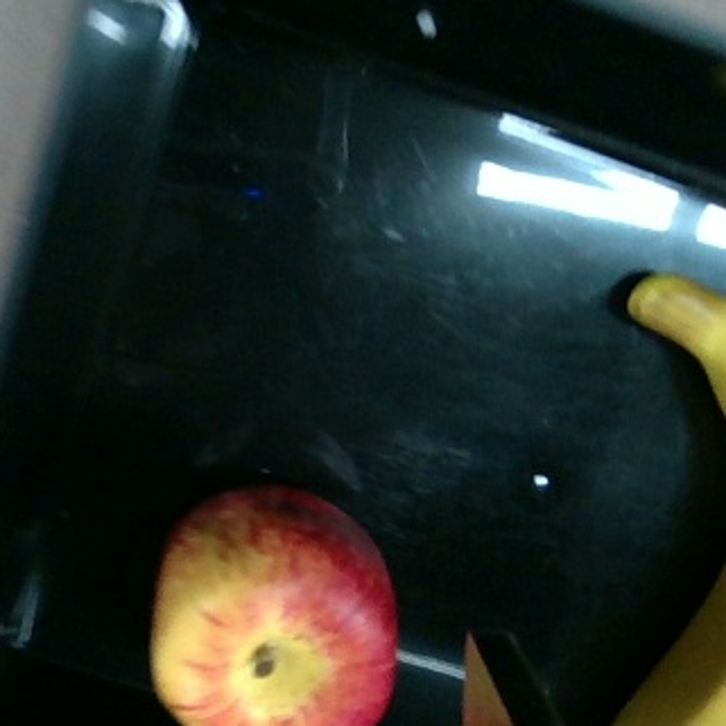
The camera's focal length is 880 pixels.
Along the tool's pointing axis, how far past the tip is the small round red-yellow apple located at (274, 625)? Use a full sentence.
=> The fingertips would draw even with the small round red-yellow apple located at (274, 625) after a forward move of 5.7 cm.
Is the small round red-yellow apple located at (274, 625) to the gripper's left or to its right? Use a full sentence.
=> To grasp the small round red-yellow apple located at (274, 625), the jaws have to slide right.
